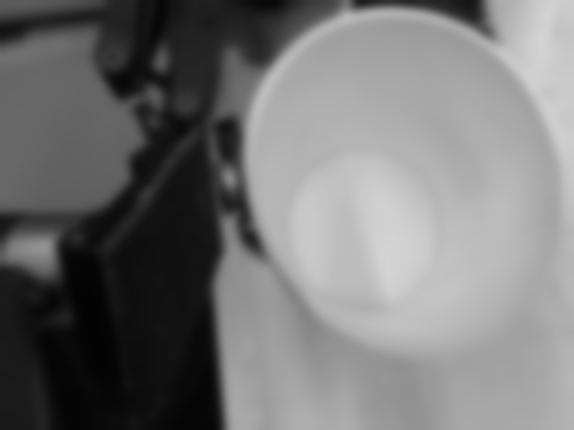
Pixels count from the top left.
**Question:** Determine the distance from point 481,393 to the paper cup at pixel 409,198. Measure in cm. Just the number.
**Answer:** 8.9

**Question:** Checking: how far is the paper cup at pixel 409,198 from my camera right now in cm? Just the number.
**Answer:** 16.4

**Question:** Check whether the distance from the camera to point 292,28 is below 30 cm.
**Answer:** yes

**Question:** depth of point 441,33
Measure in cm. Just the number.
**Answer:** 12.6

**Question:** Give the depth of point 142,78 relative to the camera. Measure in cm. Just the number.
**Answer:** 16.0

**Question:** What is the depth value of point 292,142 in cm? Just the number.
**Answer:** 14.8

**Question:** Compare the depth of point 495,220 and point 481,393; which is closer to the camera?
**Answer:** point 495,220

